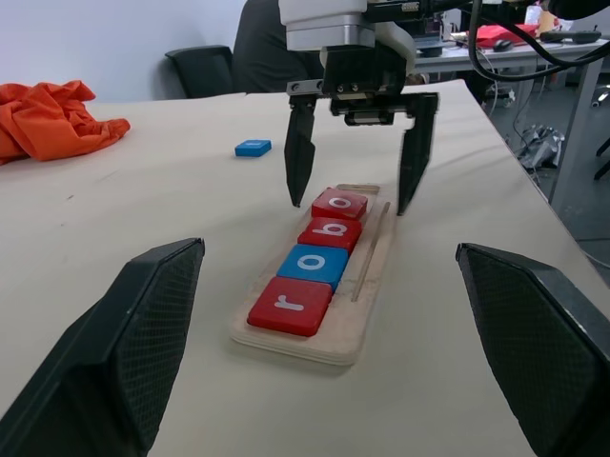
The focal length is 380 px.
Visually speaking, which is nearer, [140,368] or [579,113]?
[140,368]

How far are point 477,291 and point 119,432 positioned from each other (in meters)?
0.083

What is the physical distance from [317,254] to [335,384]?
0.237 ft

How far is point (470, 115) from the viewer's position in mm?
459

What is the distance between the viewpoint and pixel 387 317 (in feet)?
0.566

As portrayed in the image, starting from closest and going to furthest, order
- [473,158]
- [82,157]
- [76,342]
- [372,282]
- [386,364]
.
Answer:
[76,342] → [386,364] → [372,282] → [473,158] → [82,157]

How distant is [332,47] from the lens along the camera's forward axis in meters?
0.188

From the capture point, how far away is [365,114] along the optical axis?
0.806ft

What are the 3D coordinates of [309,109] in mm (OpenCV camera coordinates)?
(3, -81, 247)

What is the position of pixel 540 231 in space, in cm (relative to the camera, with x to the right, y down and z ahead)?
(14.4, 0.0, 22.5)

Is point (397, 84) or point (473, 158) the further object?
point (473, 158)

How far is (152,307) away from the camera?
68mm

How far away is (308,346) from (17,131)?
44.7cm

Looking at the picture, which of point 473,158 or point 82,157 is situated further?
point 82,157

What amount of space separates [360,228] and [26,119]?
0.410 meters

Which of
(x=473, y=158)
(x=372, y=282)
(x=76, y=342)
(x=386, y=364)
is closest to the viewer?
(x=76, y=342)

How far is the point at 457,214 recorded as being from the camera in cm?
24.8

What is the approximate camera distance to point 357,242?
216mm

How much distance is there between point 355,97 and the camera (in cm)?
22.8

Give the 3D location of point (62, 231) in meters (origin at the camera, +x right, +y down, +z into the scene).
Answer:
(-0.183, 0.000, 0.280)

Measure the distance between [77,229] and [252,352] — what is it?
0.199 m

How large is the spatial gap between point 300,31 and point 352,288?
130mm

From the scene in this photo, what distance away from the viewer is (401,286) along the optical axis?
0.191 metres
